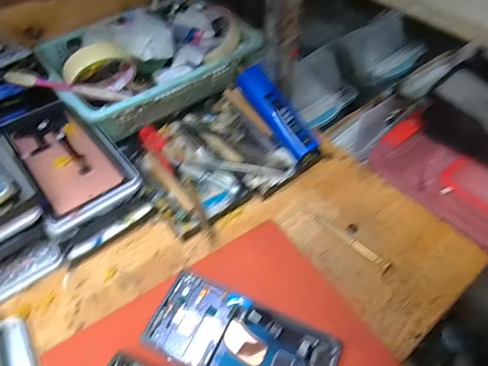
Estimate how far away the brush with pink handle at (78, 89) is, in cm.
46.4
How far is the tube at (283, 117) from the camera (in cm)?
47.9
